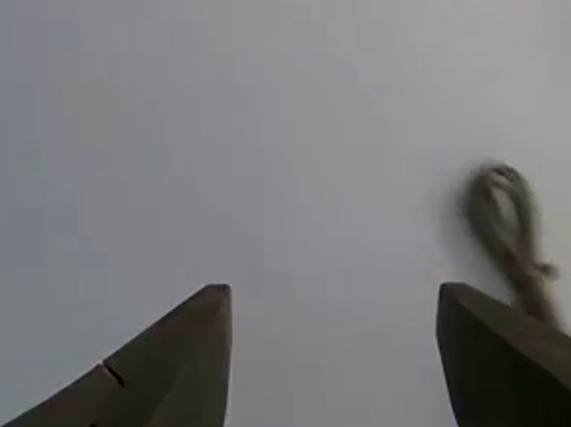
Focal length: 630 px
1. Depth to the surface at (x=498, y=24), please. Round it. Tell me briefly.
Maybe 32 cm.
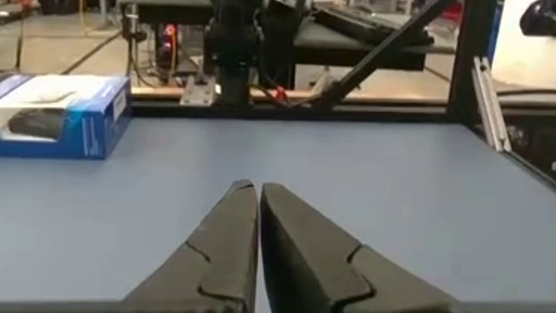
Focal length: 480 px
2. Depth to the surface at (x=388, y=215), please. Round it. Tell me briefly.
Maybe 50 cm.
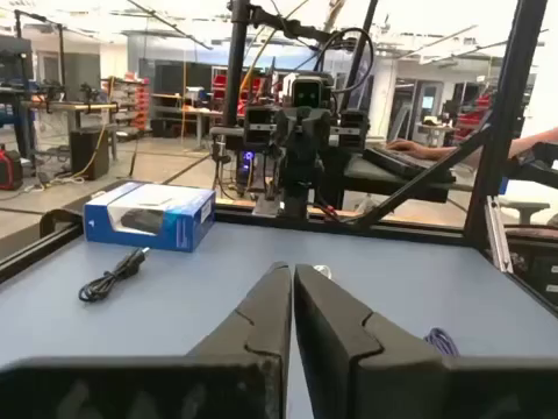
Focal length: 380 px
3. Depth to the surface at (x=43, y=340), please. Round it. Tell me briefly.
Maybe 38 cm.
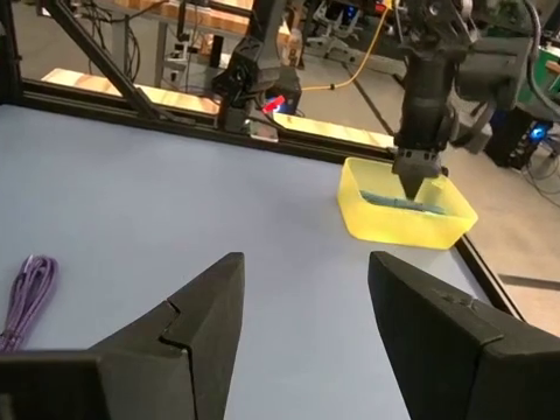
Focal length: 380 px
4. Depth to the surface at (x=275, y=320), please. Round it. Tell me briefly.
Maybe 39 cm.
